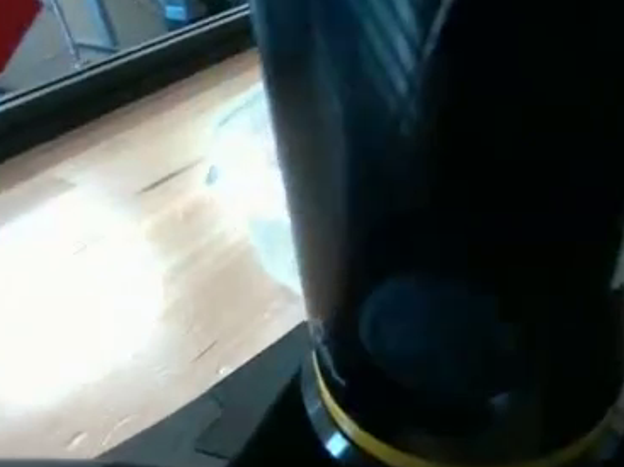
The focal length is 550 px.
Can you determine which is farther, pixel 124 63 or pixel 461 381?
pixel 124 63

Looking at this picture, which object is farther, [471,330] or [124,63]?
[124,63]

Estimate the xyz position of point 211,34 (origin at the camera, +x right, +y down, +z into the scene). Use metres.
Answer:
(-0.063, -0.129, 0.373)

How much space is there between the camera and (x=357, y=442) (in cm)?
7.0

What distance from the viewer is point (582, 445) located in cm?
6.5

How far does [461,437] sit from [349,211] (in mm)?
31

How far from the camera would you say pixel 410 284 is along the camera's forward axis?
0.183 feet

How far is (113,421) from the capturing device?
0.15 m

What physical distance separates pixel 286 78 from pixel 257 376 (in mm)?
46

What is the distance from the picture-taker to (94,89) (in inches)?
12.50

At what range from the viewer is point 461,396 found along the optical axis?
6.0 cm

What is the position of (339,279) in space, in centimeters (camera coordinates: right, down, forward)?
(0.3, 0.5, 6.1)

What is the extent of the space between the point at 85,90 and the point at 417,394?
0.30 m

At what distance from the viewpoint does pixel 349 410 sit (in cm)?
6.9

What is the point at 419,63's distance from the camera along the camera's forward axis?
45 mm

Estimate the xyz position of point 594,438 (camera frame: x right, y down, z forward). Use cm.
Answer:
(3.6, 2.7, 6.6)

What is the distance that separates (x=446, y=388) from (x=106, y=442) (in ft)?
0.37

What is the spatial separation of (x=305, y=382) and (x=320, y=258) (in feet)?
0.09

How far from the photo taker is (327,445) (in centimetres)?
7.3

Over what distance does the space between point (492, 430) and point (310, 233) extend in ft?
0.10

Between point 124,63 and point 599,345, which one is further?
point 124,63
